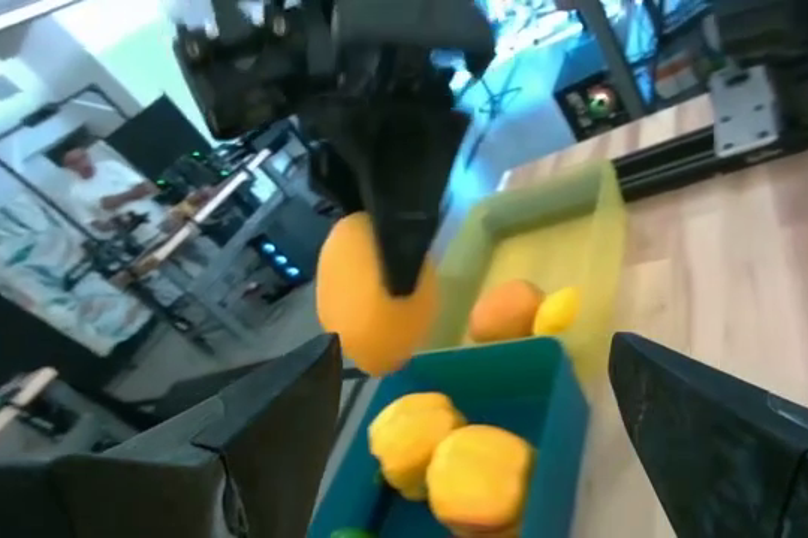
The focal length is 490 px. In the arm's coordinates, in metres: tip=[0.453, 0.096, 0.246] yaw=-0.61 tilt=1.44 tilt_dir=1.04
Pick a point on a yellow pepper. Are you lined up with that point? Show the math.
Yellow pepper: at (421, 417)
Going straight down, the gripper lands: below the picture
Error right in the picture ≈ -0.135 m
Error up in the picture ≈ 0.198 m
Picture right, in the arm's axes = (cos(yaw), sin(yaw)) = (cos(-0.61), sin(-0.61)) = (0.820, -0.573)
Picture up, in the arm's axes = (-sin(yaw), cos(yaw)) = (0.573, 0.820)
Move = error right · picture right + error up · picture up = -0.135 · (0.820, -0.573) + 0.198 · (0.573, 0.820) = (0.003, 0.240) m
Target = tip + move = (0.453, 0.096) + (0.003, 0.240) = (0.456, 0.336) m
Length of the move = √(0.003² + 0.240²) = 0.240 m
Lined up (within 0.02 m)? 0.240 ≥ 0.02, so no
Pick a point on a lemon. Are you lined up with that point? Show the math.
Lemon: at (557, 311)
Going straight down, the gripper lands: below the picture
Error right in the picture ≈ -0.006 m
Error up in the picture ≈ 0.267 m
Picture right, in the arm's axes = (cos(yaw), sin(yaw)) = (cos(-0.61), sin(-0.61)) = (0.820, -0.573)
Picture up, in the arm's axes = (-sin(yaw), cos(yaw)) = (0.573, 0.820)
Move = error right · picture right + error up · picture up = -0.006 · (0.820, -0.573) + 0.267 · (0.573, 0.820) = (0.148, 0.222) m
Target = tip + move = (0.453, 0.096) + (0.148, 0.222) = (0.601, 0.318) m
Length of the move = √(0.148² + 0.222²) = 0.267 m
Lined up (within 0.02 m)? 0.267 ≥ 0.02, so no
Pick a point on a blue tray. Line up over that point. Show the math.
Blue tray: at (507, 381)
Going straight down, the gripper lands: below the picture
Error right in the picture ≈ -0.072 m
Error up in the picture ≈ 0.241 m
Picture right, in the arm's axes = (cos(yaw), sin(yaw)) = (cos(-0.61), sin(-0.61)) = (0.820, -0.573)
Picture up, in the arm's axes = (-sin(yaw), cos(yaw)) = (0.573, 0.820)
Move = error right · picture right + error up · picture up = -0.072 · (0.820, -0.573) + 0.241 · (0.573, 0.820) = (0.079, 0.239) m
Target = tip + move = (0.453, 0.096) + (0.079, 0.239) = (0.532, 0.335) m
Length of the move = √(0.079² + 0.239²) = 0.252 m
Lined up to begin with (within 0.02 m)? 0.252 ≥ 0.02, so no
